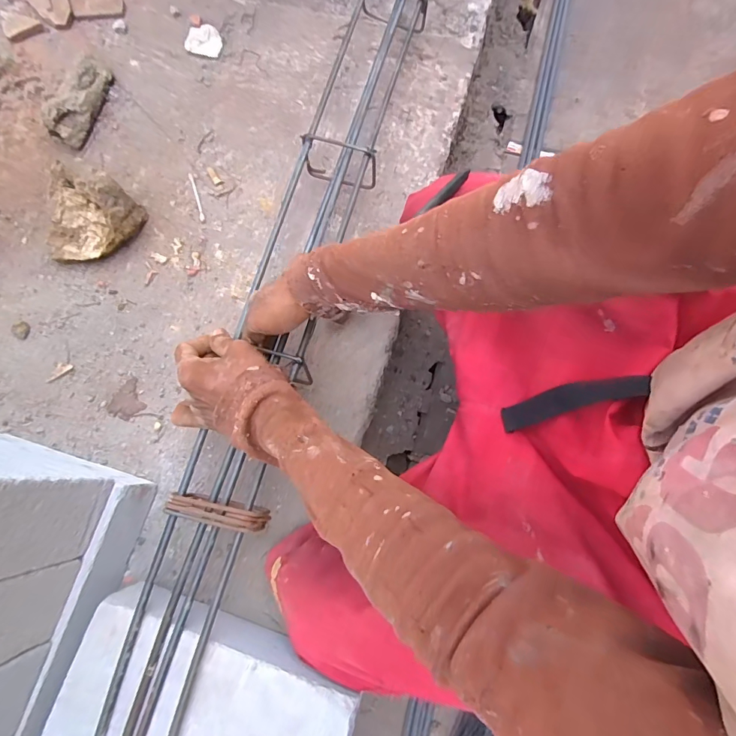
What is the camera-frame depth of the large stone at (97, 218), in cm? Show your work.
Opposite edges: (79, 165), (79, 262)
True span across the view ≈ 12.2 cm
Span in the image = 262 − 165 = 97 px
Focal length ≈ 430 px
Distance = focal length × true span / span in the image = 430 × 12.2 / 97 = 54.1 cm
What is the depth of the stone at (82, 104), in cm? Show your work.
Opposite edges: (103, 65), (56, 138)
True span across the view ≈ 12.3 cm
Span in the image = √((103 − 56)² + (138 − 65)²) = 87 px
Distance = focal length × true span / span in the image = 430 × 12.3 / 87 = 60.8 cm
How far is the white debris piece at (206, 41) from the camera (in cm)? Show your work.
Opposite edges: (183, 43), (223, 43)
True span across the view ≈ 6.0 cm
Span in the image = 223 − 183 = 40 px
Distance = focal length × true span / span in the image = 430 × 6.0 / 40 = 64.5 cm
